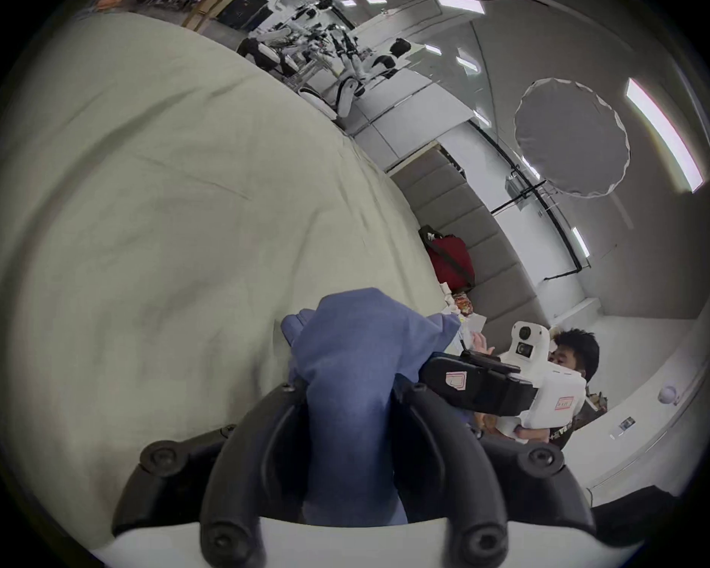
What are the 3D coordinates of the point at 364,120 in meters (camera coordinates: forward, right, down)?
(2.766, 0.149, -2.595)

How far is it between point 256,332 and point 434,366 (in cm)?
14.3

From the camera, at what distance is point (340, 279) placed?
0.229 metres

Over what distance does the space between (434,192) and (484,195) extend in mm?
6004

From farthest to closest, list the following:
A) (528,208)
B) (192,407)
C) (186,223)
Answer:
1. (528,208)
2. (186,223)
3. (192,407)

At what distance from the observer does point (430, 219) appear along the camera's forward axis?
1.000 metres

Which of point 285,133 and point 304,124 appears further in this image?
point 304,124

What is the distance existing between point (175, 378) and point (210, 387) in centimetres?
1.9

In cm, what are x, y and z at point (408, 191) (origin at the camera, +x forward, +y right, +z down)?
(109.3, 29.5, -50.9)

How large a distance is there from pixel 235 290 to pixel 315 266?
0.301 feet

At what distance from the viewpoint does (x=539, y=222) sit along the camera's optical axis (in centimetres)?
457.5

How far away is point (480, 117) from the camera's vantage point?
5551 millimetres

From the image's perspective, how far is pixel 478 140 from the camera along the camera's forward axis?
5.431 m

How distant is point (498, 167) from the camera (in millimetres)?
5103

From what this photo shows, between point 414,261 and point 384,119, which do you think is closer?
point 414,261

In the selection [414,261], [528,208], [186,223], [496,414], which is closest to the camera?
[186,223]

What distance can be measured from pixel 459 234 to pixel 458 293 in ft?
0.996

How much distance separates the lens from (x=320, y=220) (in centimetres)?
25.5

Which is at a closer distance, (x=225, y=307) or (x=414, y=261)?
(x=225, y=307)

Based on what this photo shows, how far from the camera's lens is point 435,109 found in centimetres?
213.1

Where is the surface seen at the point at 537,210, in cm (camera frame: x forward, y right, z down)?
(458.7, 539.4, -215.6)

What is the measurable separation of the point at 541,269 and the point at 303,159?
6.907 m

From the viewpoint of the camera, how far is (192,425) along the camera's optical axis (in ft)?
0.205
